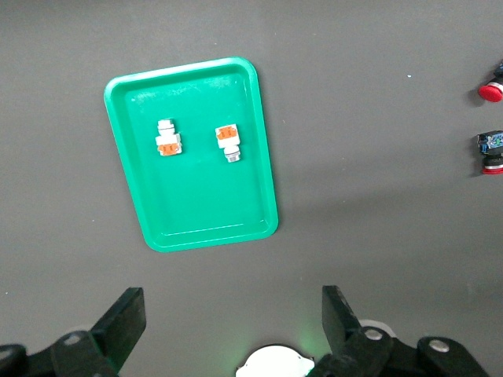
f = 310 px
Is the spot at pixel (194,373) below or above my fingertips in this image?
below

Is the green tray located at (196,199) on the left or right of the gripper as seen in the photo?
left

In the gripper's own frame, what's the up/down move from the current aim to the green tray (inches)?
up: 0.3 inches

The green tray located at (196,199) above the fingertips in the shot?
yes

